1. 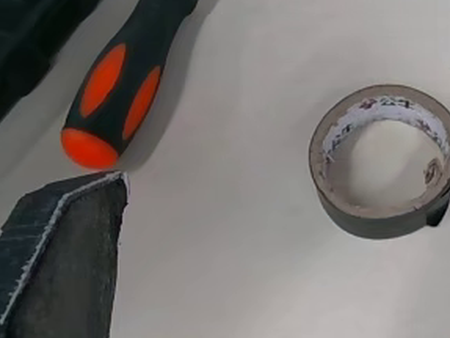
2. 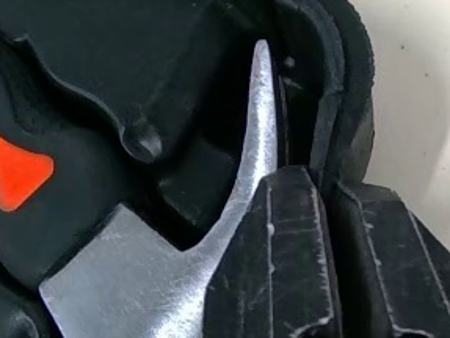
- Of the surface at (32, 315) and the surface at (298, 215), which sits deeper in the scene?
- the surface at (32, 315)
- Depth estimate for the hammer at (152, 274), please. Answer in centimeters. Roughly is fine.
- approx. 11cm
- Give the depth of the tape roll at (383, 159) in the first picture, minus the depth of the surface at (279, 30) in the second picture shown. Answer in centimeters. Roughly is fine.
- 7cm
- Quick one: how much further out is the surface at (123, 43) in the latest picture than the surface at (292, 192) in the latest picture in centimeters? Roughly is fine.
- approx. 4cm
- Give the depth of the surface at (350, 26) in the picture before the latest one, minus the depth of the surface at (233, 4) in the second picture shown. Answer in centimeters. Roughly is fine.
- 10cm
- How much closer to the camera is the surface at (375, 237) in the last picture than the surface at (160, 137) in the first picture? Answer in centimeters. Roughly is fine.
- 15cm
